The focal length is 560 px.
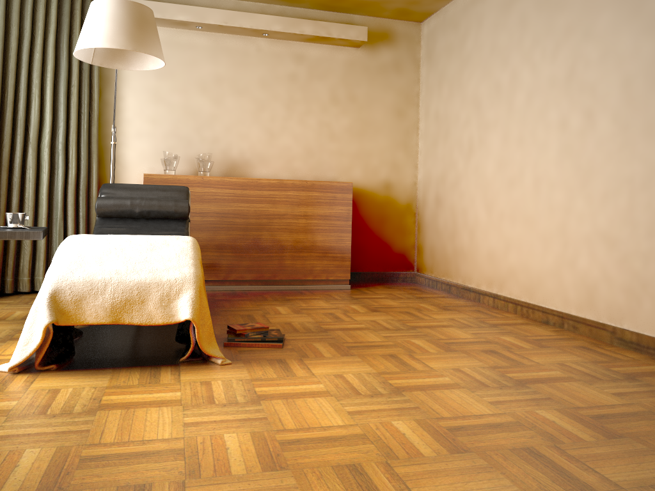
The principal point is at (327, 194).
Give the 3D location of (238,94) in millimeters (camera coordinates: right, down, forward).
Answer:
(-780, -872, 4937)

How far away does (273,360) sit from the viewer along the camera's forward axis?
8.07 feet

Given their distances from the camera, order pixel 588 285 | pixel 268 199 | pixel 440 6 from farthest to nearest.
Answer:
pixel 440 6 → pixel 268 199 → pixel 588 285

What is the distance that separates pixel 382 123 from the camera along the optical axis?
17.3 ft

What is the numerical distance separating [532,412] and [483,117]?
2.75m

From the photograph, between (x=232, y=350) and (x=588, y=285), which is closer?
(x=232, y=350)

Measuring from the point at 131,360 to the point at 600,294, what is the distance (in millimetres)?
2404

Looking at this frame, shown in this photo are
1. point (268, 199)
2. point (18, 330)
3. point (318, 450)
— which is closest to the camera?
point (318, 450)

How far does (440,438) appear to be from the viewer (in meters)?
1.66

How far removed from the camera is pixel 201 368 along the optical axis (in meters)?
2.30

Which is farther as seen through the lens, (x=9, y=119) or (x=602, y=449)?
(x=9, y=119)

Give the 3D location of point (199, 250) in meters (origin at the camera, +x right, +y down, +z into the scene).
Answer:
(-0.61, 0.27, 2.67)

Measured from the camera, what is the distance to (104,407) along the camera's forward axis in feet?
6.01

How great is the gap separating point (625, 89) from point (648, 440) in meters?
1.88

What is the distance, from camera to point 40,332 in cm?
215

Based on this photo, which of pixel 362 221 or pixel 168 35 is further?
pixel 362 221

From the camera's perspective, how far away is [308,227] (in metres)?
4.63

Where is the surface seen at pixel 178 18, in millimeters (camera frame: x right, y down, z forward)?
(-1207, -1428, 4586)

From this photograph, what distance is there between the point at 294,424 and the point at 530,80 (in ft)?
9.35

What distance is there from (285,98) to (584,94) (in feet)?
8.56

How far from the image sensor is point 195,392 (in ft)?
6.57

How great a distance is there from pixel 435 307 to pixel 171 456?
2.73m

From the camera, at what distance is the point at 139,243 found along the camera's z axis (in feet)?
8.49
